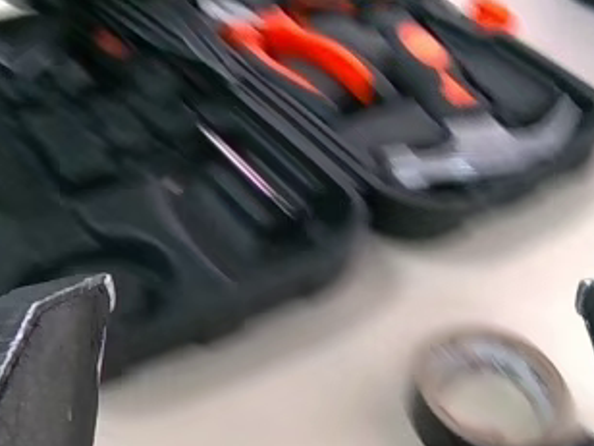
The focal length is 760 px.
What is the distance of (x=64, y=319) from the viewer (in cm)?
8.5

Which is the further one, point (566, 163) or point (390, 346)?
point (566, 163)

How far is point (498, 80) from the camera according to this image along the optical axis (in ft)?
1.288

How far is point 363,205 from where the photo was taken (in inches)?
11.59

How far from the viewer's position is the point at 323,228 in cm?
30.6

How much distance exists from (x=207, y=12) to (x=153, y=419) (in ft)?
0.864

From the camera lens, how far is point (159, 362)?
0.868 feet

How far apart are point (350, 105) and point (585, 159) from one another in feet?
0.366

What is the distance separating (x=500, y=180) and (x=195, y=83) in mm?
151

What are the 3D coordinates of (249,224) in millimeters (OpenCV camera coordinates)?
(-19, 1, 307)

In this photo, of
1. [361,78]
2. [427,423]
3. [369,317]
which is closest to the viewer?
[427,423]

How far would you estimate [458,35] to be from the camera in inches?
16.60

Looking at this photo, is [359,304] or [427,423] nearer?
[427,423]

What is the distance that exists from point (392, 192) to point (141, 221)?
99mm

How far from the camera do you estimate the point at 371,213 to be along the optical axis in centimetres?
31.5

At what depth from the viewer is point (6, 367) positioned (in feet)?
0.222

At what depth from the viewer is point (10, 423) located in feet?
0.215

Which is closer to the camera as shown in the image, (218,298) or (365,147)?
(218,298)

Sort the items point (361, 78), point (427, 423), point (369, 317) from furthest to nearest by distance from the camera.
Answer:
point (361, 78), point (369, 317), point (427, 423)

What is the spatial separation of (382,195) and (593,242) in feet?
0.317

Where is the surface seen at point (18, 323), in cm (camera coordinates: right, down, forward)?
(-2.7, 1.0, 7.5)

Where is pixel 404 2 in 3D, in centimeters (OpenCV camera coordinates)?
(6.2, -12.7, 45.2)

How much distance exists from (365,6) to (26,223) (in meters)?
0.243
